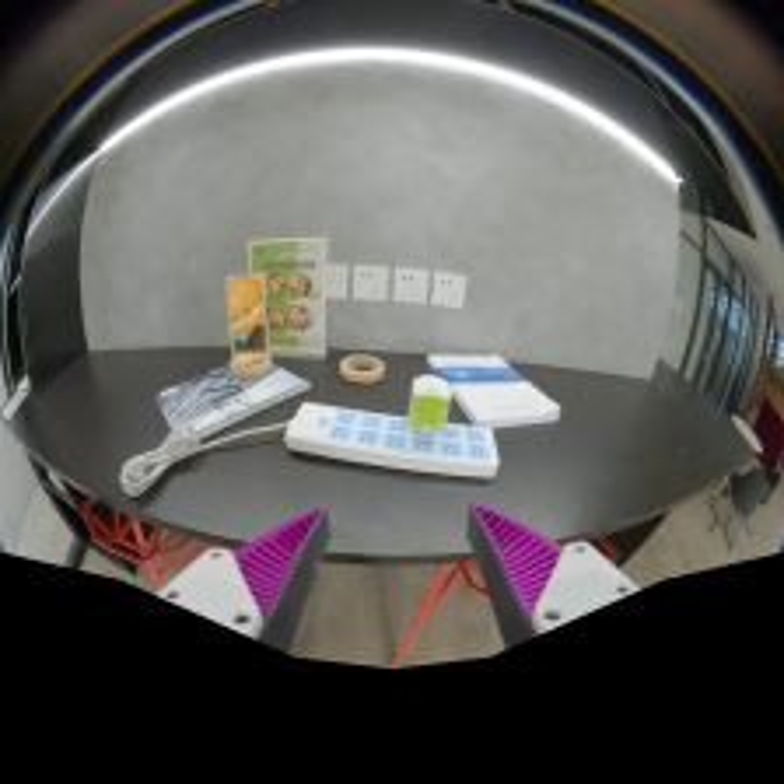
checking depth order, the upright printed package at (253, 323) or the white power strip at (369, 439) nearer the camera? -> The white power strip
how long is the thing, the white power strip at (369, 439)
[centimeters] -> About 32.2 cm
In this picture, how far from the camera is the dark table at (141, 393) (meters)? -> About 0.550 m
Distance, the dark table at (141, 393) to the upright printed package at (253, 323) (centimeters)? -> About 34.7 cm
